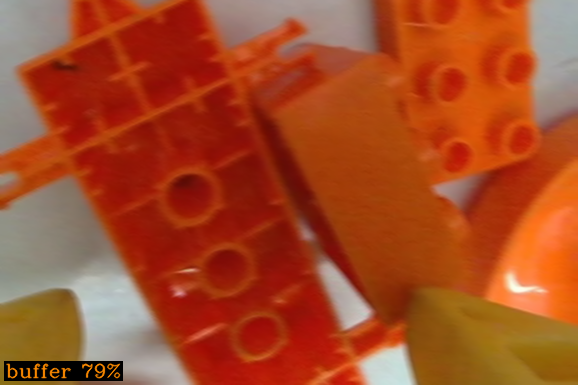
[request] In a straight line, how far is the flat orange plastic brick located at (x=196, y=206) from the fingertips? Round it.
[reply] 1 in
